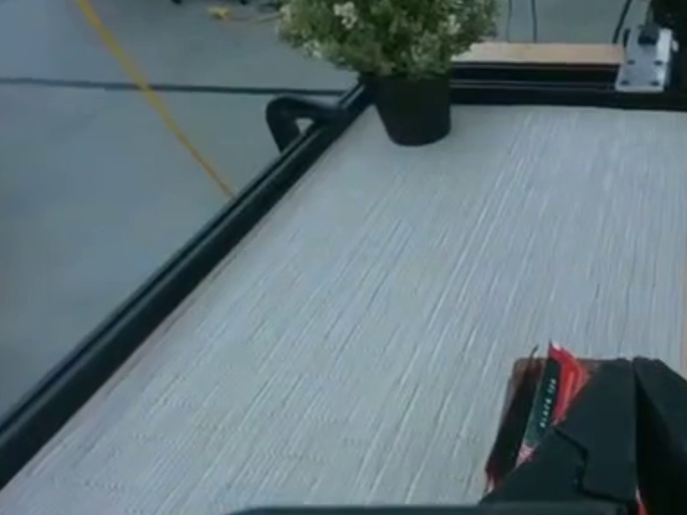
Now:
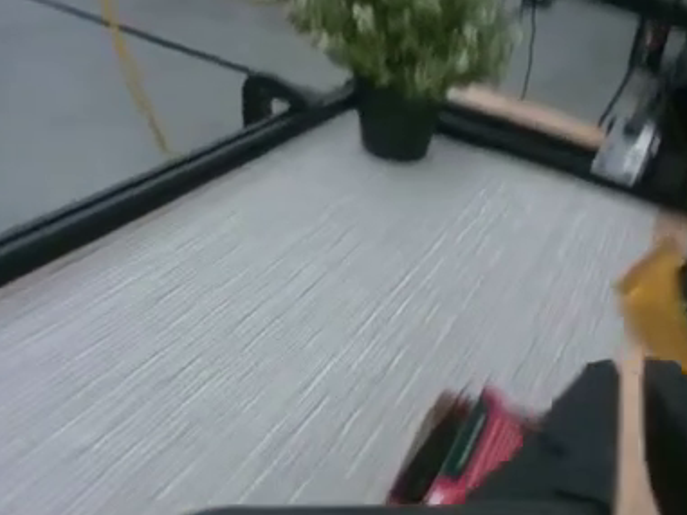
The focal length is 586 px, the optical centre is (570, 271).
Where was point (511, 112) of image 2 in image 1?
[520, 57]
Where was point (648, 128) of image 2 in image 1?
[664, 32]
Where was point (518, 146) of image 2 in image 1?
[537, 91]
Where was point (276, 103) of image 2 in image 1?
[301, 122]
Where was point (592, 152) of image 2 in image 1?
[613, 71]
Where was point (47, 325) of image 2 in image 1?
[170, 383]
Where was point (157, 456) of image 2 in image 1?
[290, 474]
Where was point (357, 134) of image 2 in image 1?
[382, 128]
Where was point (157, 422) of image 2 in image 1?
[281, 445]
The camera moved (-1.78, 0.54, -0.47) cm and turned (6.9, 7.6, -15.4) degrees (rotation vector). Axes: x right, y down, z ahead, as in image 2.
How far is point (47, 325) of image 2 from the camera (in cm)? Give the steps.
Match in image 1: (170, 383)
Lens distortion: too large to triangulate
Depth by eye ≈ 32.8 cm
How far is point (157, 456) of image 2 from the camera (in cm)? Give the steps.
Match in image 1: (290, 474)
Lens distortion: small
With the camera's turn undone = (290, 474) rotated by (-6.9, -7.6, 15.4) degrees = (111, 472)
Shift in x = 111 − 157 = -46 px
Pixels from centre = 111 − 570 = -459 px
Depth = (focal length × move right − pixels from centre × move ahead) / shift = (586 × (-1.78) − (-459) × (-0.47)) / (-46) = (-1043.08 − 215.73) / (-46) = -1258.81 / (-46) = 27.4 cm
